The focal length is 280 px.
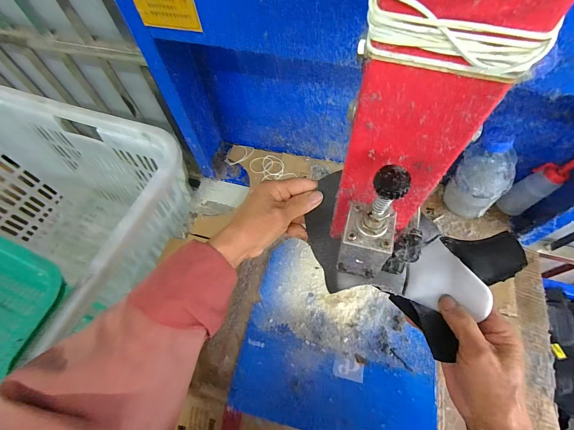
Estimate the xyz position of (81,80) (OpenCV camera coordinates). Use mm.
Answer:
(-498, -326, 668)

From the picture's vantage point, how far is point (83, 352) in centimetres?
25.1

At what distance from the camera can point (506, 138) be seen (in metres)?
0.41

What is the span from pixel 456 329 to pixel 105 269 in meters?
0.47

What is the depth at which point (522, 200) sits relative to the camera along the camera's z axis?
0.51m

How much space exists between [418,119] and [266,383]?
1.430 feet

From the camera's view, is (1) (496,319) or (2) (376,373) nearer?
(1) (496,319)

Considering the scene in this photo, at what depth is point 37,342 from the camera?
13.87 inches

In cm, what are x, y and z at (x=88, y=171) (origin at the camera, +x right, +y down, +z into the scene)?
(-58.5, -12.8, 81.3)

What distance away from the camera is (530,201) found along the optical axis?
504 millimetres

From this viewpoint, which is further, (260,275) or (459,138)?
(260,275)

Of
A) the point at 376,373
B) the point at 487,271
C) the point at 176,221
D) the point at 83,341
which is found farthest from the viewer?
the point at 176,221

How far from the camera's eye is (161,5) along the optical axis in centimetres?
32.3

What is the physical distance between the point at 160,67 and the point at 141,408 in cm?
42.0

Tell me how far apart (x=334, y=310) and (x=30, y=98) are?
794 millimetres

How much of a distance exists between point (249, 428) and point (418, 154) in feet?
1.55

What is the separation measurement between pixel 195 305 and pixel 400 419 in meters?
0.35

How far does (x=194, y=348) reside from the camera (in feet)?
0.99

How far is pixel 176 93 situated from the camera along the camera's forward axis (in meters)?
0.44

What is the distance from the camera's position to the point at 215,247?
0.30 m

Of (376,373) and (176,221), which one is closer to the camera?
(376,373)

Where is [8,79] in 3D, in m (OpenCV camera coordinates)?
(-0.766, -0.373, 0.759)

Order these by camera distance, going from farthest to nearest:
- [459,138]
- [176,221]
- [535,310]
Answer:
[176,221]
[535,310]
[459,138]
